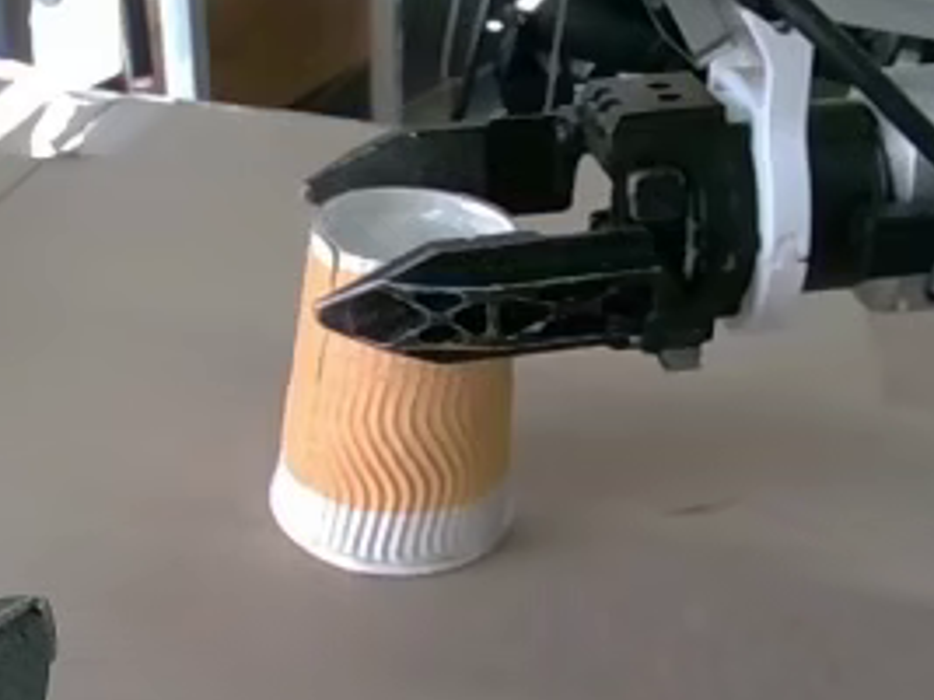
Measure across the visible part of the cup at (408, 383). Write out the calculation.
Actual size ≈ 5.6 cm
Edges: (292, 383), (512, 383)
Size in the image = 512 − 292 = 220 px
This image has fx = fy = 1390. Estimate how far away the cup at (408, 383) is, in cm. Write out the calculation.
Distance = focal length × actual size / size in the image = 1390 × 5.6 / 220 = 35.4 cm
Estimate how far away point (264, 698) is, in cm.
32.0
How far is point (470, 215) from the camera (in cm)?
33.8
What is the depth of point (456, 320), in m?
0.31
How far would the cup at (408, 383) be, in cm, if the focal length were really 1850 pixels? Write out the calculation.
Distance = focal length × actual size / size in the image = 1850 × 5.6 / 220 = 47.1 cm
